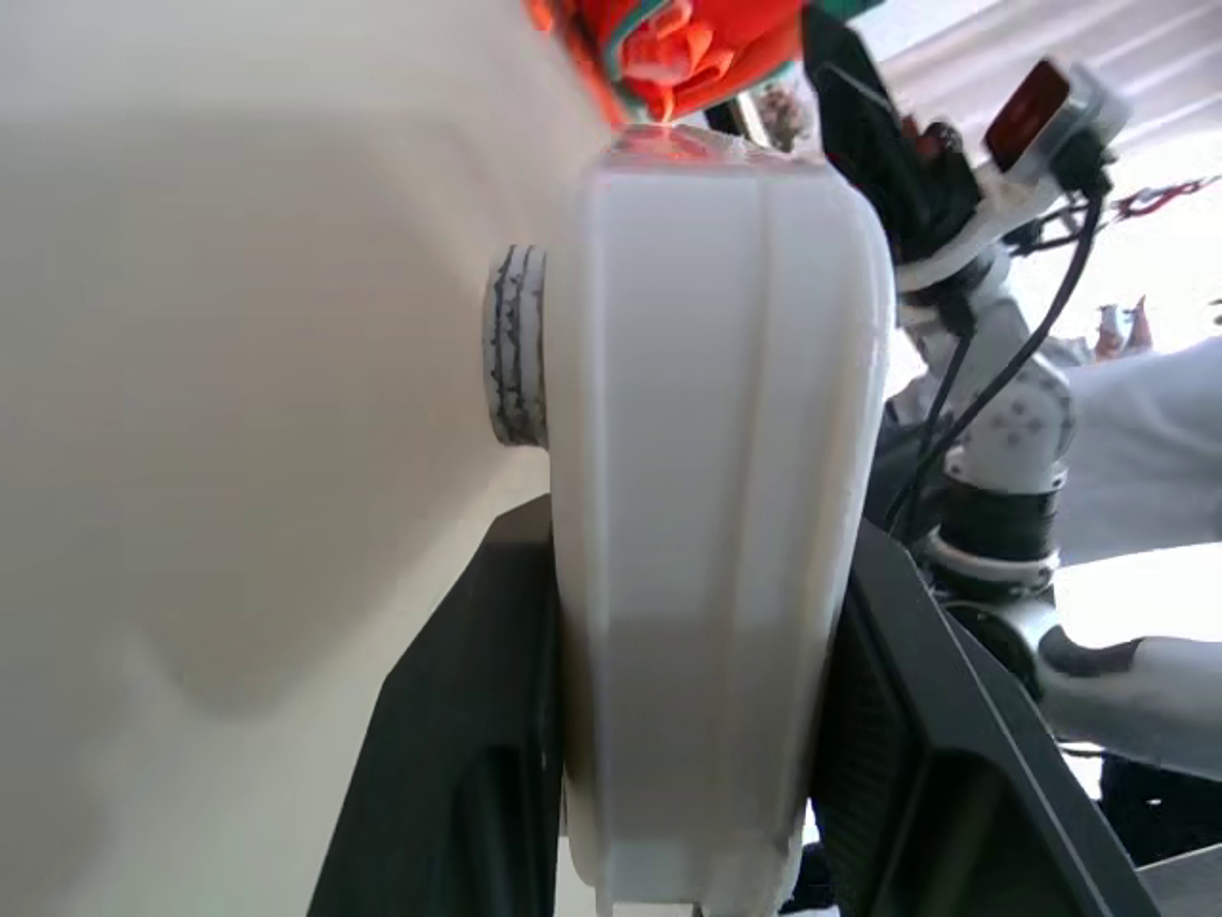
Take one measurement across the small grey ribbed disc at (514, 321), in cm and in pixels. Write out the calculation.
Actual size ≈ 1.8 cm
Endpoints: (513, 245), (516, 446)
Size in pixels = √((516 - 513)² + (446 - 245)²) = 201 px
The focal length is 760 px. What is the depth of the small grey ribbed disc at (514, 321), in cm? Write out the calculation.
Depth = focal length · actual size / size in pixels = 760 · 1.8 / 201 = 6.8 cm
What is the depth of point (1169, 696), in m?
0.351
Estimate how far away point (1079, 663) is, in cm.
36.9
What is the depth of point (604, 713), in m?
0.066
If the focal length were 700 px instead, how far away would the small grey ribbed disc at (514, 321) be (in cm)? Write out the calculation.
Depth = focal length · actual size / size in pixels = 700 · 1.8 / 201 = 6.3 cm
